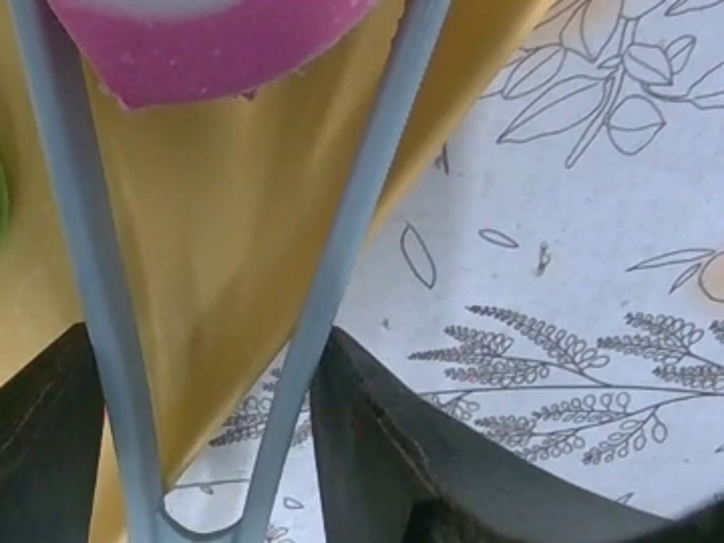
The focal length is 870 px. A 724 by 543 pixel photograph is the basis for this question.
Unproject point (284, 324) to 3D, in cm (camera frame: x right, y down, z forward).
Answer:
(-1.4, 0.9, 15.0)

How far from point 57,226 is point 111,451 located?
46mm

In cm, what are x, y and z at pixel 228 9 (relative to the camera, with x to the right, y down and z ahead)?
(-1.5, -2.9, 9.4)

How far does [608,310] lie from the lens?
0.164 m

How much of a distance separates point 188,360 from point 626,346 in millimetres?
79

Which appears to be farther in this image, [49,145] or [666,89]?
[666,89]

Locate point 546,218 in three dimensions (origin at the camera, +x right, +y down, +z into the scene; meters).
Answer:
(0.030, -0.009, 0.153)

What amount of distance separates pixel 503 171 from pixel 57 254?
0.074m

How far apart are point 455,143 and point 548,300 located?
0.116 ft

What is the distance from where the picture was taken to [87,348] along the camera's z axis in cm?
12.6

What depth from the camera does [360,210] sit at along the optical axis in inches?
5.17

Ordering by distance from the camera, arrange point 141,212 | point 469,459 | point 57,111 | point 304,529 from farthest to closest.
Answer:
point 304,529 → point 141,212 → point 57,111 → point 469,459

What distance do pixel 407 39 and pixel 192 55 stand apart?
0.035 m

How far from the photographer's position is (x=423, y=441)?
0.310ft

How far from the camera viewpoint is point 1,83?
0.123 metres

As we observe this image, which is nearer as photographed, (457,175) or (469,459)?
(469,459)

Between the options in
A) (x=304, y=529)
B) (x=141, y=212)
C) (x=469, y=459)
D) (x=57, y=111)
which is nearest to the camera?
(x=469, y=459)

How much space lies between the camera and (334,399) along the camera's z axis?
0.120 metres

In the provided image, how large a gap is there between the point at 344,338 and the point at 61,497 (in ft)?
0.164

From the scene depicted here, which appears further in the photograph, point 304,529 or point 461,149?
point 304,529

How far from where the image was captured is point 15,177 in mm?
131

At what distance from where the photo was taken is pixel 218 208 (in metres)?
0.139

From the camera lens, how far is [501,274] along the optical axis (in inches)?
6.16
